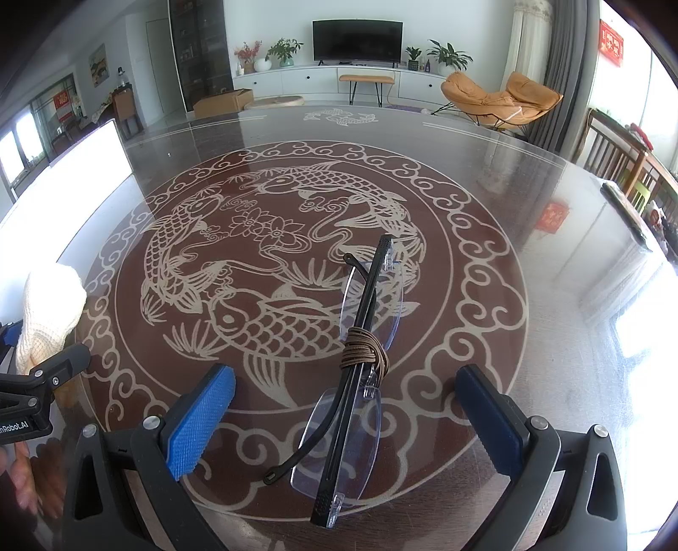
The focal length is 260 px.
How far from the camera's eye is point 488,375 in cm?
11.1

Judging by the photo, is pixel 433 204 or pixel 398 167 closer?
pixel 433 204

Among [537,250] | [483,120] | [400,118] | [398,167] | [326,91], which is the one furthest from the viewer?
[326,91]

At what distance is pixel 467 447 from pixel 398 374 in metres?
0.049

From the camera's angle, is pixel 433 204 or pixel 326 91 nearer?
pixel 433 204

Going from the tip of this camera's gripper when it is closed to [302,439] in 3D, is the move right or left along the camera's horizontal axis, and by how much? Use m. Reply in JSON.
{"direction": "left", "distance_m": 0.018}

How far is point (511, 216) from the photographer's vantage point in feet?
0.617

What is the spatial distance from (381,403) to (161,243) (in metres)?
0.194

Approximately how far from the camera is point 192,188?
0.216 meters

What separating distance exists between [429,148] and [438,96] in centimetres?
247.4

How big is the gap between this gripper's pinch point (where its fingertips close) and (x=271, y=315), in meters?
0.045

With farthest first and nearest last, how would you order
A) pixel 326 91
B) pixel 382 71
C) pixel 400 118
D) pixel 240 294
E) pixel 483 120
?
pixel 326 91 > pixel 382 71 > pixel 483 120 > pixel 400 118 > pixel 240 294

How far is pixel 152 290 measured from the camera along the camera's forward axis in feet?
0.466

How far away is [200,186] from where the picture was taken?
21.6 cm

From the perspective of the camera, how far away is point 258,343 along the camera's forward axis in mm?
123

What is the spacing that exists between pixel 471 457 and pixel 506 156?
361 mm

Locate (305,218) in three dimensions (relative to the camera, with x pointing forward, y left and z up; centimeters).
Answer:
(17.8, 2.7, 5.1)

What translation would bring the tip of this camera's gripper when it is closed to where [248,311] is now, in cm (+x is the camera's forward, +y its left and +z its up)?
(0.4, 5.2, 2.5)

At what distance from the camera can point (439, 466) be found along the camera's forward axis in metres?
0.087

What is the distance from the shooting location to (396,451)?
0.093 meters

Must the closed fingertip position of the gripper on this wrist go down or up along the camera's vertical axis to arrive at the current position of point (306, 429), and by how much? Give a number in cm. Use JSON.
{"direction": "down", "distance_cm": 2.2}

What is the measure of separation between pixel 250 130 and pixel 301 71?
8.269ft

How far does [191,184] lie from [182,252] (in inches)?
4.33

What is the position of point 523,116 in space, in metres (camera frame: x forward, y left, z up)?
(1.140, -1.212, 1.172)

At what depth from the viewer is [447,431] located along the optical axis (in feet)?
0.317

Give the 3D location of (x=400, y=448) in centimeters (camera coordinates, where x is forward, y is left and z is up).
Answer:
(9.4, -2.4, -6.6)

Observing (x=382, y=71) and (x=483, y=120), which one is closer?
(x=483, y=120)
